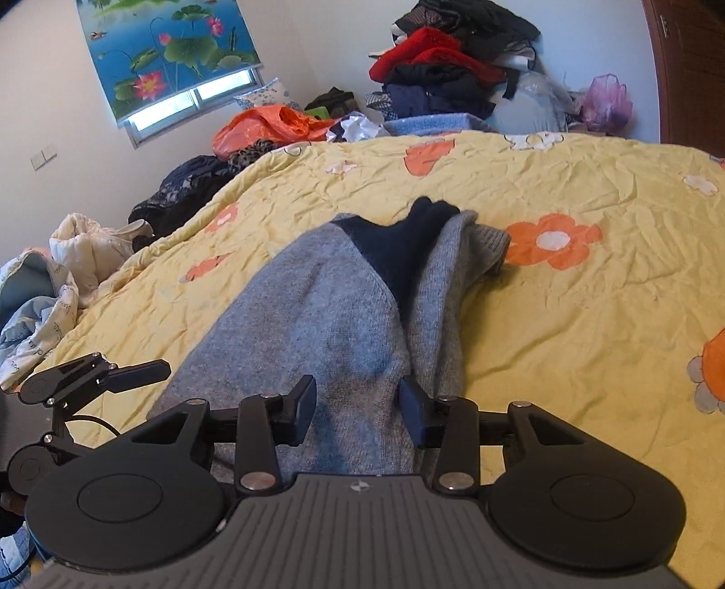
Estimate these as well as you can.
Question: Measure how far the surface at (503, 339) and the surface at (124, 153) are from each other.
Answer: About 228.2 centimetres.

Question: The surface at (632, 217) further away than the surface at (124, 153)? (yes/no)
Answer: No.

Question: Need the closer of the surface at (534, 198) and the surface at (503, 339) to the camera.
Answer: The surface at (503, 339).

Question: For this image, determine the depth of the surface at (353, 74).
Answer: About 225.9 centimetres.

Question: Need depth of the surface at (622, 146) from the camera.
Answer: About 36.9 centimetres.

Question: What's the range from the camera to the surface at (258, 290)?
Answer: About 24.6 centimetres.

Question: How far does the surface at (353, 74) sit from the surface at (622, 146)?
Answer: About 250.7 centimetres.

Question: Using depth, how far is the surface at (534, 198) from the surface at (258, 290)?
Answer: About 30.6 centimetres.

